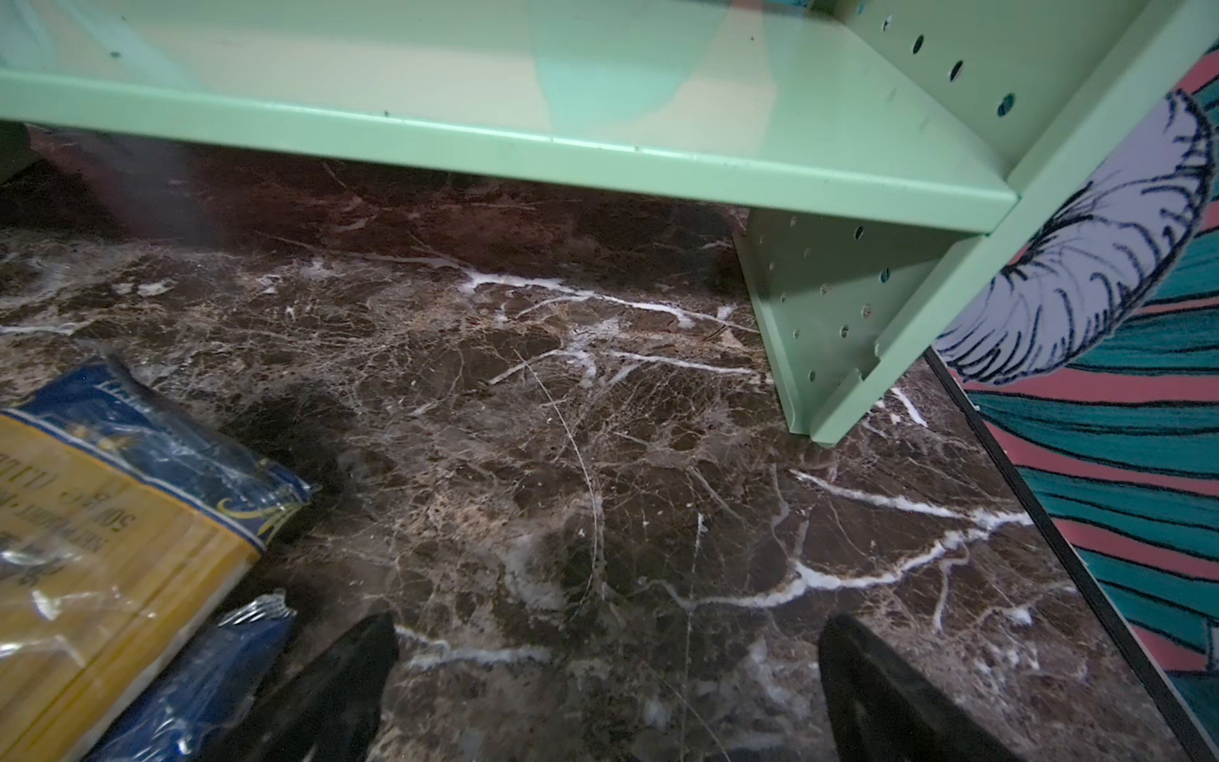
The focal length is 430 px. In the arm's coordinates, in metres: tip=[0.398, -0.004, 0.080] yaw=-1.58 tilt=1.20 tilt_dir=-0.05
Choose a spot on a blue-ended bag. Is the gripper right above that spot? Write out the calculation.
Blue-ended bag: pixel (131, 493)
Going straight down, the gripper lands at: (580, 694)
Error right in the picture ≈ -0.133 m
Error up in the picture ≈ 0.039 m
Picture right, in the arm's axes = (cos(yaw), sin(yaw)) = (cos(-1.58), sin(-1.58)) = (-0.009, -1.000)
Picture up, in the arm's axes = (-sin(yaw), cos(yaw)) = (1.000, -0.009)
Move = error right × picture right + error up × picture up = -0.133 × (-0.009, -1.000) + 0.039 × (1.000, -0.009) = (0.040, 0.133) m
Target = tip + move = (0.398, -0.004) + (0.040, 0.133) = (0.438, 0.129) m
Length of the move = √(0.040² + 0.133²) = 0.139 m
Lined up (within 0.02 m)? 0.139 ≥ 0.02, so no
